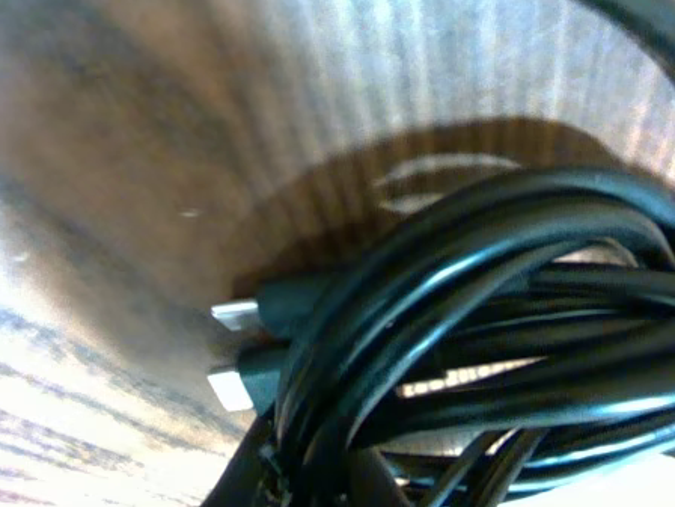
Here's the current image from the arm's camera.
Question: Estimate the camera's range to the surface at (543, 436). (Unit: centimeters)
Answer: 9.5 cm

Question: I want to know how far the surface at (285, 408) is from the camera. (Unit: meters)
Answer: 0.070 m

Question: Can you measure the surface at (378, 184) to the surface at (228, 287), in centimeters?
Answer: 2.5 cm

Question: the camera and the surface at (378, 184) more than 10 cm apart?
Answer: no

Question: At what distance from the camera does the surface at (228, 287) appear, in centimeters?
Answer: 6.8 cm

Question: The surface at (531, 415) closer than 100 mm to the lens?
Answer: yes

